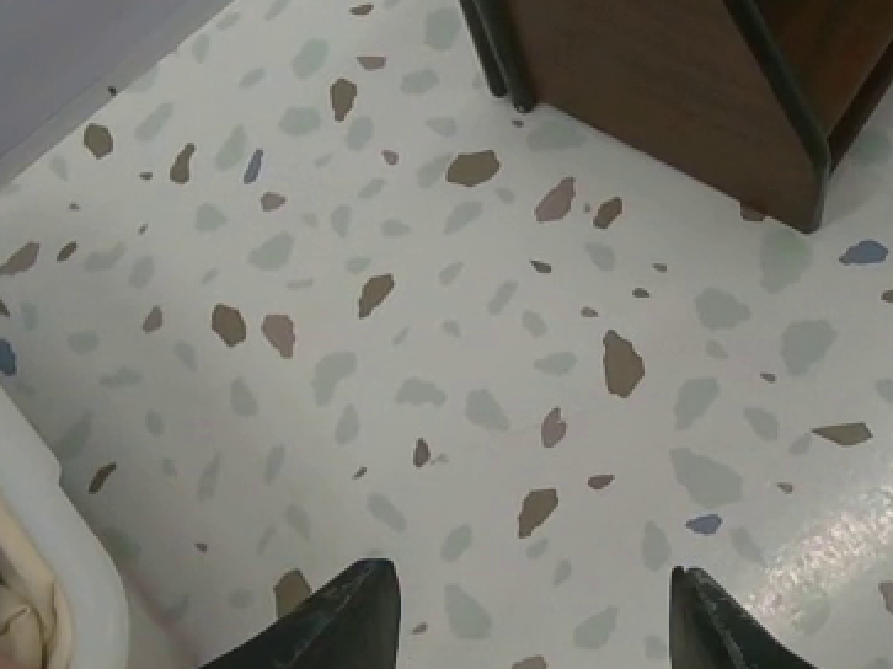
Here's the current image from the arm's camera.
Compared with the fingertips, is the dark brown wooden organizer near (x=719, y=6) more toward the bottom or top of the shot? Top.
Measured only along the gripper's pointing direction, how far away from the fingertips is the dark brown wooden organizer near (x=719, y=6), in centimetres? 16.9 cm.
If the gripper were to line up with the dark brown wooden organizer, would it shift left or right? Right.
